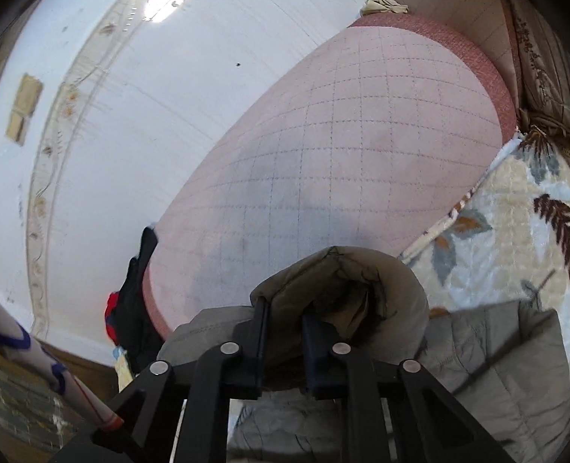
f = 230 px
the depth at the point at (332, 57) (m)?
0.267 m

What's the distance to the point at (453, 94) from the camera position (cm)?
19.0 cm

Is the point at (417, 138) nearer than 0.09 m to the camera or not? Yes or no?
no

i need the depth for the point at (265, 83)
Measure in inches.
15.3 in

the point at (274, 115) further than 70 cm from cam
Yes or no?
no

